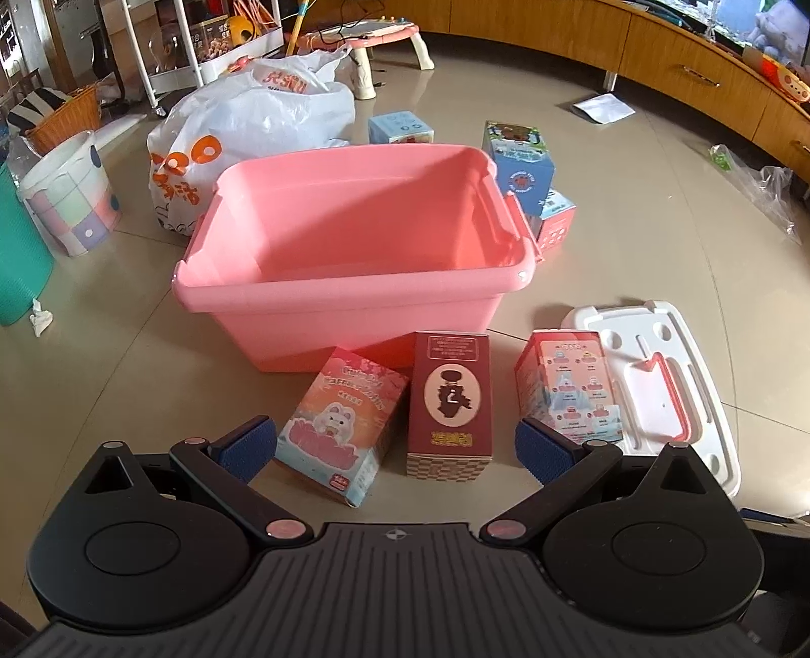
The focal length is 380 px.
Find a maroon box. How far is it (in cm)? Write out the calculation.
Location: (451, 389)
Edges: (410, 404), (491, 408)
Apparent span = √((491 - 410)² + (408 - 404)²) = 81 px
True span ≈ 6.2 cm
Depth = focal length · true span / apparent span = 380 · 6.2 / 81 = 29.1 cm
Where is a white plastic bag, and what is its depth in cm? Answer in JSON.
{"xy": [277, 106], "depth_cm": 38.8}
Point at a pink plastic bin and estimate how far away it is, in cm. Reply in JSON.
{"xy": [353, 247], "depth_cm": 43.5}
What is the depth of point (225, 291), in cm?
24.2
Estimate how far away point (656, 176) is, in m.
0.632
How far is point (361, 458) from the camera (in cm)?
26.7
